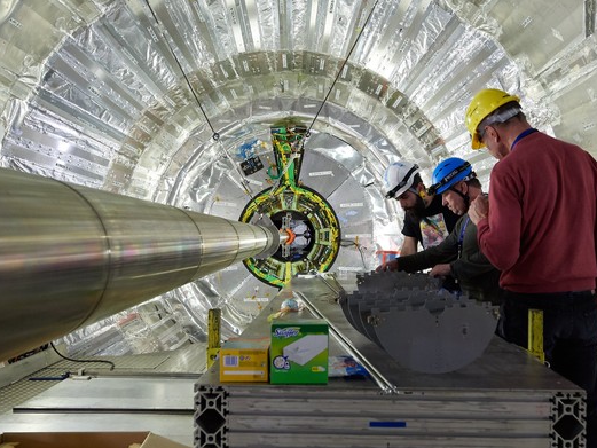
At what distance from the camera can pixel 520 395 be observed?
3.98 feet

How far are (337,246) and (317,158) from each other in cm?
76

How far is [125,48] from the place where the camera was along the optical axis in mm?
3564

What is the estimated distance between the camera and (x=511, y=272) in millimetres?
1837

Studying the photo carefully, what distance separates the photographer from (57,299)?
815mm

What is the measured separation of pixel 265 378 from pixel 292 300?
1.24 m

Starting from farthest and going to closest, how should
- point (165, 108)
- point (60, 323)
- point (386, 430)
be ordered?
1. point (165, 108)
2. point (386, 430)
3. point (60, 323)

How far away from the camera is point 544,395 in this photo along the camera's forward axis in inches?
47.3

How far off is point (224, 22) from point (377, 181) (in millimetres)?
1754

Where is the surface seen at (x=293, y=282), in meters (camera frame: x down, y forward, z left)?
(0.42, 3.98, 0.03)

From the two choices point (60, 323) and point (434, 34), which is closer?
point (60, 323)

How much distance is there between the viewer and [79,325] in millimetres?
997

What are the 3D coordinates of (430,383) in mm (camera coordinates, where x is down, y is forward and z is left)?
(365, 1268, -303)

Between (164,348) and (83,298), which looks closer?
(83,298)

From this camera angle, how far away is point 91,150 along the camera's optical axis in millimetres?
3747

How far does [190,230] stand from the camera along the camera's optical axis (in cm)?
172

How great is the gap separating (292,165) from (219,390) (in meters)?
3.51

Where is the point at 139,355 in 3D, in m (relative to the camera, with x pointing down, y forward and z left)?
(1.05, 4.48, 1.26)

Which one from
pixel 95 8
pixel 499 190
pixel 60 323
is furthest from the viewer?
pixel 95 8

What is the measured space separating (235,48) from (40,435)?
2.71 m

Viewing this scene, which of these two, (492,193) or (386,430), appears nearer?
(386,430)

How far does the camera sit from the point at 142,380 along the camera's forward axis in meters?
3.68

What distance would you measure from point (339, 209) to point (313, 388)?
3522 millimetres
